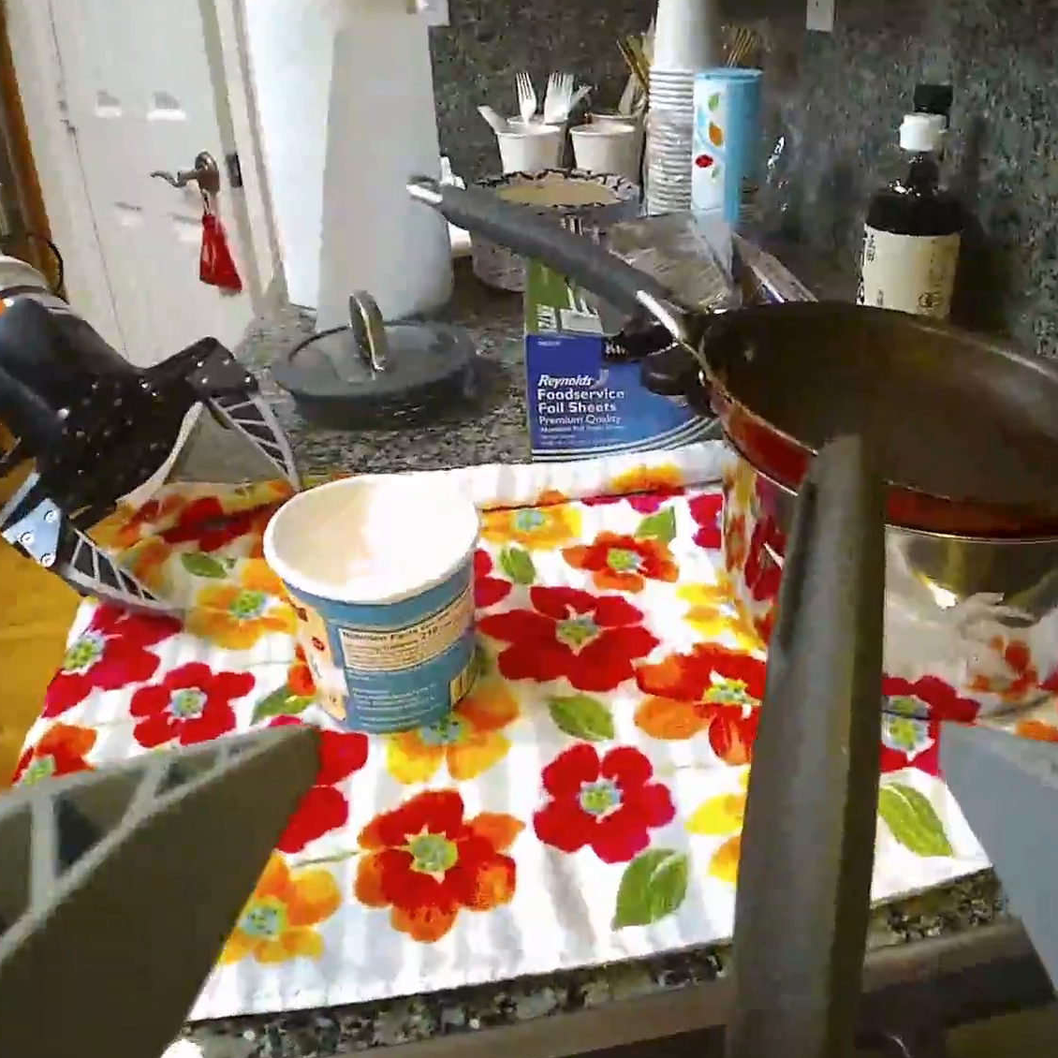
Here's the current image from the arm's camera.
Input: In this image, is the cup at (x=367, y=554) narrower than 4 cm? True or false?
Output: False
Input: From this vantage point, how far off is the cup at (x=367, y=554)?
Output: Maybe 16 in.
